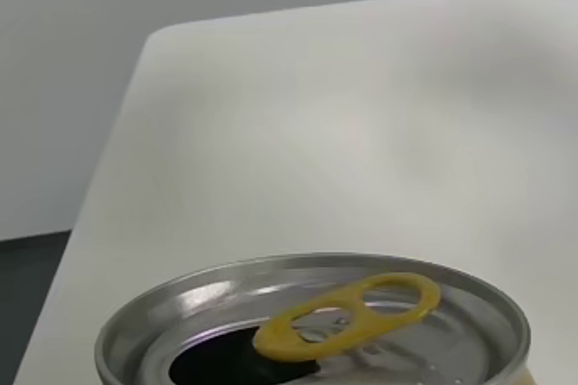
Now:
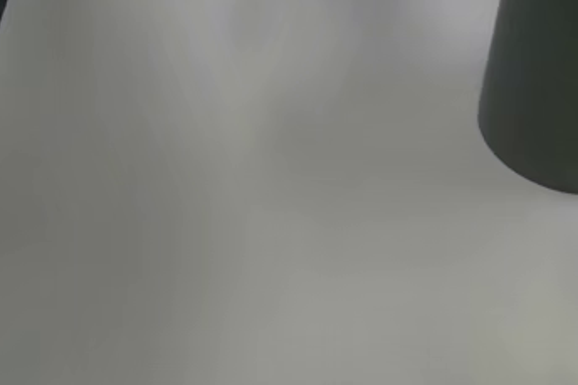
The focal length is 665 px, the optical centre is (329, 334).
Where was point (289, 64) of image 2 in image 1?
[499, 194]
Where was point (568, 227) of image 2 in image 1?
out of view
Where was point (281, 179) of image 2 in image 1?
[569, 338]
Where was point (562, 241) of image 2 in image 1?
out of view
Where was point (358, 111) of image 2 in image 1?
out of view
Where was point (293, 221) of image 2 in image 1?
out of view
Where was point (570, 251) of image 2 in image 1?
out of view
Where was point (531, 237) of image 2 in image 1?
out of view
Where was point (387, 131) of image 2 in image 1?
out of view
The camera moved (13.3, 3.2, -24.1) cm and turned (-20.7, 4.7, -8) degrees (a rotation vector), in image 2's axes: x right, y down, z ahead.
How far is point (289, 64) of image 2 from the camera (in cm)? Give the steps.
In image 1: (499, 194)
Lens distortion: small
Without the rotation = (499, 194) rotated by (20.7, -4.7, 8) degrees = (501, -57)
Shift in x = 501 - 289 = 212 px
Pixels from centre = 501 - 329 = 172 px
Depth = (focal length · move right - pixels from centre · move ahead) / shift = (665 · 13.3 - 172 · (-24.1)) / 212 = (8844.5 - (-4145.2)) / 212 = 12989.7 / 212 = 61.3 cm
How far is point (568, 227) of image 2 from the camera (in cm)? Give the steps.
In image 1: out of view, so can't triangulate
Depth ≈ 53.2 cm
